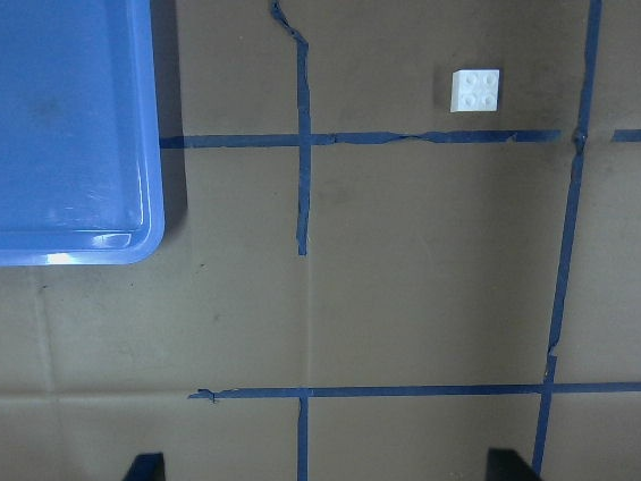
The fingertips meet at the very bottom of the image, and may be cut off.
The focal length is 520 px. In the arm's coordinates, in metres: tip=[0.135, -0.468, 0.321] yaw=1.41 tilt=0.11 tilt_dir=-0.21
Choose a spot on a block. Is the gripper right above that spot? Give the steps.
Block: pixel (474, 93)
Going straight down, the gripper lands at: (299, 263)
Offset right in the image ≈ 0.142 m
Offset up in the image ≈ 0.144 m
Image right, in the arm's axes = (cos(yaw), sin(yaw)) = (cos(1.41), sin(1.41)) = (0.160, 0.987)
Image up, in the arm's axes = (-sin(yaw), cos(yaw)) = (-0.987, 0.160)
Move = offset right × image right + offset up × image up = 0.142 × (0.160, 0.987) + 0.144 × (-0.987, 0.160) = (-0.119, 0.163) m
Target = tip + move = (0.135, -0.468) + (-0.119, 0.163) = (0.016, -0.305) m
Length of the move = √((-0.119)² + 0.163²) = 0.202 m
Lined up (within 0.02 m)? 0.202 ≥ 0.02, so no
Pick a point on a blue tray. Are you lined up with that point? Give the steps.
Blue tray: pixel (40, 153)
Going straight down, the gripper lands at: (299, 263)
Offset right in the image ≈ -0.223 m
Offset up in the image ≈ 0.102 m
Image right, in the arm's axes = (cos(yaw), sin(yaw)) = (cos(1.41), sin(1.41)) = (0.160, 0.987)
Image up, in the arm's axes = (-sin(yaw), cos(yaw)) = (-0.987, 0.160)
Move = offset right × image right + offset up × image up = -0.223 × (0.160, 0.987) + 0.102 × (-0.987, 0.160) = (-0.136, -0.204) m
Target = tip + move = (0.135, -0.468) + (-0.136, -0.204) = (-0.001, -0.672) m
Length of the move = √((-0.136)² + (-0.204)²) = 0.245 m
Lined up (within 0.02 m)? 0.245 ≥ 0.02, so no
